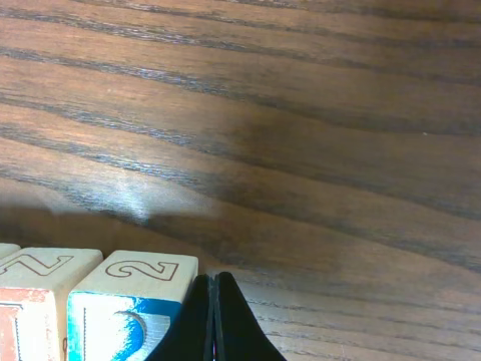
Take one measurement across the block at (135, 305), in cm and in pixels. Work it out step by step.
Real size: about 2.8 cm
Edge pixels: (68, 305), (180, 305)
Size in the image = 180 - 68 = 112 px
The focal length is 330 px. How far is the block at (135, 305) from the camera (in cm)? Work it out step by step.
Depth = focal length * real size / size in the image = 330 * 2.8 / 112 = 8.2 cm
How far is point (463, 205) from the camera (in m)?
0.098
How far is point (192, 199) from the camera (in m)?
0.105
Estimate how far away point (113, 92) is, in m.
0.104
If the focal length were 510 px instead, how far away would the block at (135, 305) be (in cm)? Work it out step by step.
Depth = focal length * real size / size in the image = 510 * 2.8 / 112 = 12.8 cm
